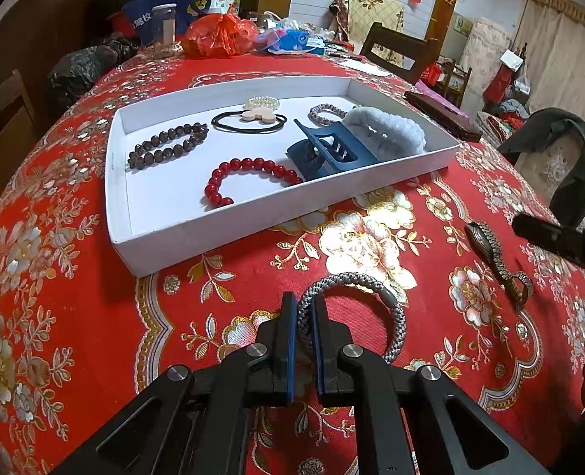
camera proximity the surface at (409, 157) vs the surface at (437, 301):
The surface at (437, 301)
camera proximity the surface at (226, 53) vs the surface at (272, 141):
The surface at (272, 141)
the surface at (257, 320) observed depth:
12.4 centimetres
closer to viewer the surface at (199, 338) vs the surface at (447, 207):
The surface at (199, 338)
